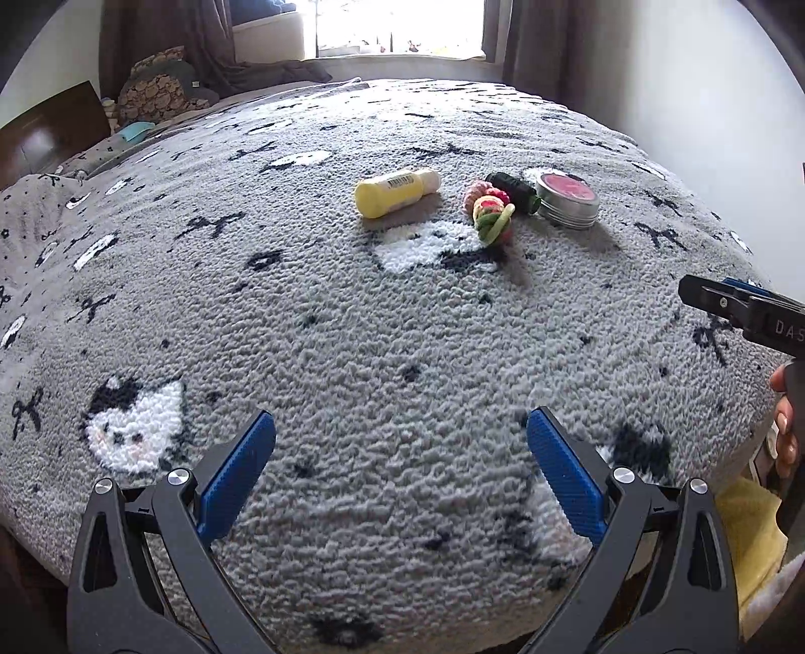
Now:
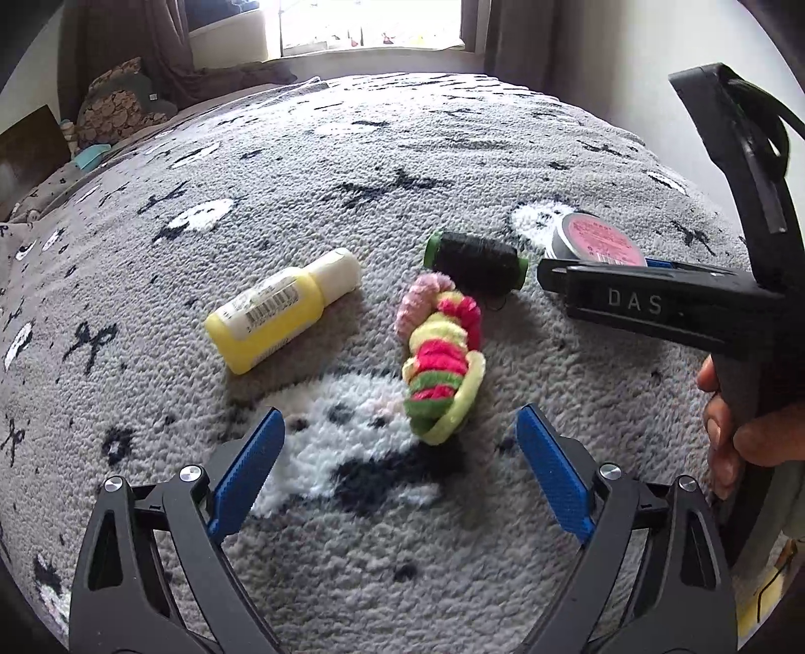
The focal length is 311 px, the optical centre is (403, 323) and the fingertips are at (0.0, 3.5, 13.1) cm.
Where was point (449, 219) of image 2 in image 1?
[484, 170]
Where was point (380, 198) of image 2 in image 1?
[439, 157]
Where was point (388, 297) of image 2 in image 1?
[455, 196]
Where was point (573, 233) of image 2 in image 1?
[551, 181]
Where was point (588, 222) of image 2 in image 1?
[566, 178]
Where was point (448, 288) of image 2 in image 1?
[491, 187]
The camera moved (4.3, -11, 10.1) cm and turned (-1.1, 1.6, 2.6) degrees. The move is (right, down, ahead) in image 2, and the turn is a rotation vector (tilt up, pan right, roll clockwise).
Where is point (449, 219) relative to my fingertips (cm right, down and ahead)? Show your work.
Same point in image 1: (484, 170)
Lens distortion: too large to triangulate
Estimated depth ≈ 20.9 cm
Right of the camera ≈ 3.2 cm
Down from the camera ≈ -7.3 cm
Offset = (right, down, depth) - fingertips = (3.2, -7.3, 20.9) - (0.0, 3.5, 13.1) = (3.2, -10.8, 7.8) cm
Between the fingers? no
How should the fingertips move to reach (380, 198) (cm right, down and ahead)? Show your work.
Same point in image 1: (439, 157)
Lens distortion: too large to triangulate
Estimated depth ≈ 22.7 cm
Right of the camera ≈ -1.8 cm
Down from the camera ≈ -9.7 cm
Offset = (right, down, depth) - fingertips = (-1.8, -9.7, 22.7) - (0.0, 3.5, 13.1) = (-1.8, -13.2, 9.6) cm
Between the fingers? no
